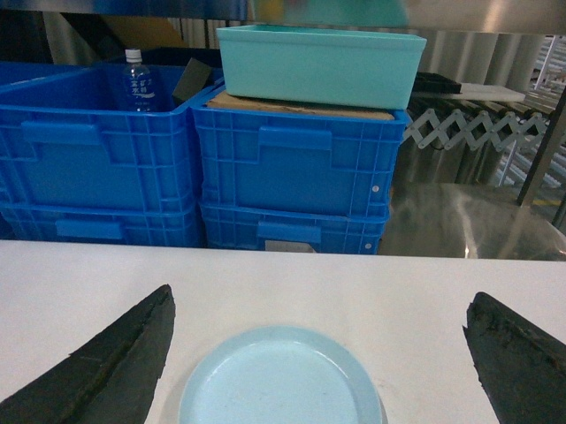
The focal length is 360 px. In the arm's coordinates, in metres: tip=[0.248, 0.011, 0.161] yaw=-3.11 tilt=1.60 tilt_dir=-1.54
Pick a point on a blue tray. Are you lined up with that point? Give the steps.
Blue tray: pixel (281, 381)
Where the gripper would land if lowered straight down: below the picture
Gap right in the picture: about -0.008 m
Gap up in the picture: about 0.163 m
Picture right, in the arm's axes = (cos(yaw), sin(yaw)) = (cos(-3.11), sin(-3.11)) = (-1.000, -0.032)
Picture up, in the arm's axes = (-sin(yaw), cos(yaw)) = (0.032, -1.000)
Move = gap right * picture right + gap up * picture up = -0.008 * (-1.000, -0.032) + 0.163 * (0.032, -1.000) = (0.013, -0.163) m
Target = tip + move = (0.248, 0.011) + (0.013, -0.163) = (0.261, -0.152) m
Distance to move = sqrt(0.013^2 + (-0.163)^2) = 0.164 m
Lined up (within 0.02 m)? 0.164 >= 0.02, so no
